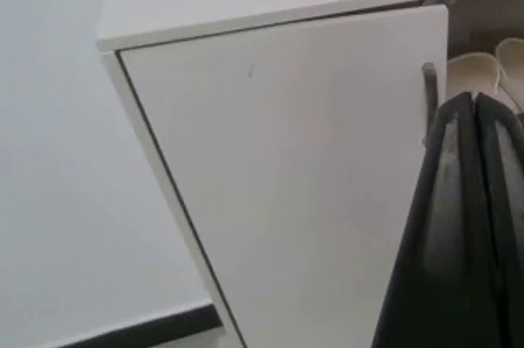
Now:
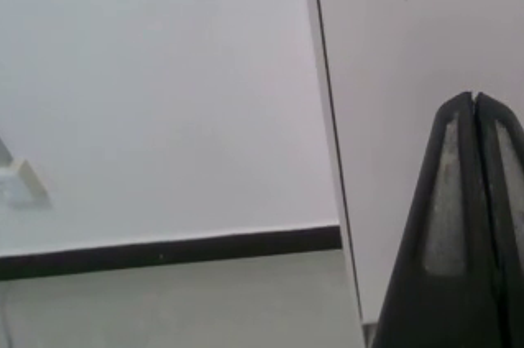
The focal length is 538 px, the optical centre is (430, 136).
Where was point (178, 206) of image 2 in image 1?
[39, 309]
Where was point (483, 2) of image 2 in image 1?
[346, 64]
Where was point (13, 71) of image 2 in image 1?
out of view
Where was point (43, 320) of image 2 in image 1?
out of view
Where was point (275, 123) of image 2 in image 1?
[142, 200]
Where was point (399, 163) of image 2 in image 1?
[282, 250]
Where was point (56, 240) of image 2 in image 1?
out of view
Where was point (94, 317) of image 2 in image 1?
out of view
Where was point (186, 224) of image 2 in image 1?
[54, 326]
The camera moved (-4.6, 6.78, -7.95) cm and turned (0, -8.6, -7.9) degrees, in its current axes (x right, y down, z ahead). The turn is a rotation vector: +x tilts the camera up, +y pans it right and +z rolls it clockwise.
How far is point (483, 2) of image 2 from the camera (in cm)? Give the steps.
Match in image 1: (346, 64)
Lens distortion: small
Without the rotation = (346, 64) rotated by (0, 8.6, 7.9) degrees = (438, 60)
Shift in y = 60 − 2 = 58 px
Pixels from centre = 60 − 136 = -76 px
Depth = (focal length × move down − pixels from centre × move ahead) / shift = (538 × 6.78 − (-76) × (-7.95)) / 58 = (3647.64 − 604.2) / 58 = 3043.44 / 58 = 52.5 cm
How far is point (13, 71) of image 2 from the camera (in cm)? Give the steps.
Match in image 1: out of view, so can't triangulate
Estimated depth ≈ 81.8 cm
